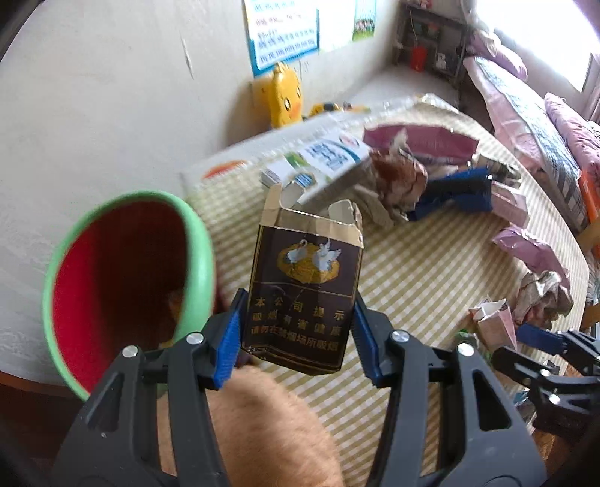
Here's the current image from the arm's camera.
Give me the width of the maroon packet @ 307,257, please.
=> 4.8 cm
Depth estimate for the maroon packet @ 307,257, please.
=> Roughly 10.1 cm.
